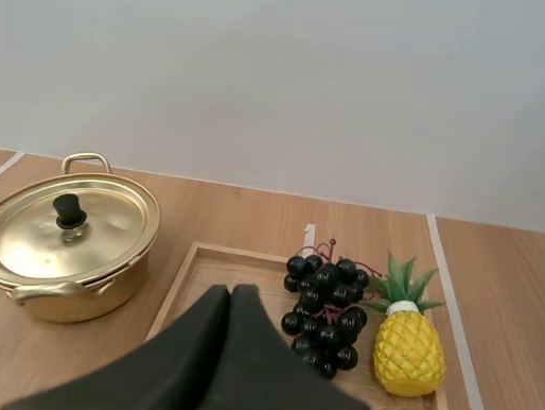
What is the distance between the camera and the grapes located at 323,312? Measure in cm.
38.7

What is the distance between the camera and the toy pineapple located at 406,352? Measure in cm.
32.9

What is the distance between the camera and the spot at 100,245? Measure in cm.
38.6

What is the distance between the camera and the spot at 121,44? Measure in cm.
49.5

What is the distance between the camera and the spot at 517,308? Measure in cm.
45.2

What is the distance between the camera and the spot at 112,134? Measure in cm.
57.9

